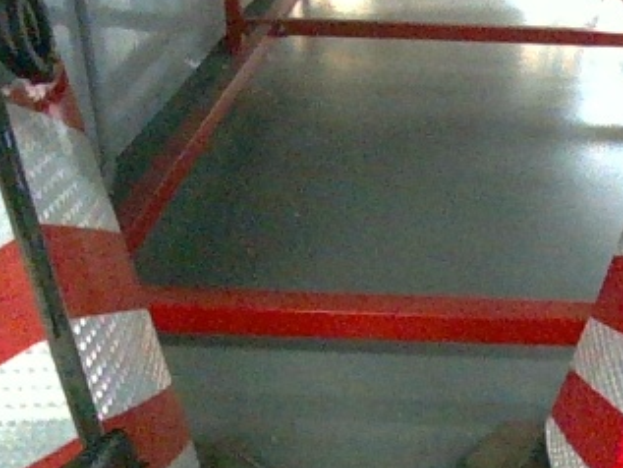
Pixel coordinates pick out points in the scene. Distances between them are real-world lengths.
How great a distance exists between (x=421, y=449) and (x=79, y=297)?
0.521 m

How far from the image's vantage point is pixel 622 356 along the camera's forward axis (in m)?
0.587

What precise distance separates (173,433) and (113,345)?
0.140 m

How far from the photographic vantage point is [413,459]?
874 mm

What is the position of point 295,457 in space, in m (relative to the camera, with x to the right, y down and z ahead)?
(-0.017, 0.252, 0.888)

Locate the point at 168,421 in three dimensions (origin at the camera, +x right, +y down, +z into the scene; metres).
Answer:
(-0.110, 0.147, 0.625)

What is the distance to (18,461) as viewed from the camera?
0.484 meters

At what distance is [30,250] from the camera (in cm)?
43.2

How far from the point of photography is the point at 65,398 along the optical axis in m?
0.470

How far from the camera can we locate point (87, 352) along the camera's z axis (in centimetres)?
48.5

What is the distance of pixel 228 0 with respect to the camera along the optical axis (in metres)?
2.181

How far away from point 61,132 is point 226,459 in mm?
431

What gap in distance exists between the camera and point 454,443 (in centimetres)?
89.4

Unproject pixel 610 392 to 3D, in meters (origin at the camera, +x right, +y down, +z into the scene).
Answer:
(0.237, 0.126, 0.601)

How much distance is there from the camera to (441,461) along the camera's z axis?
871mm
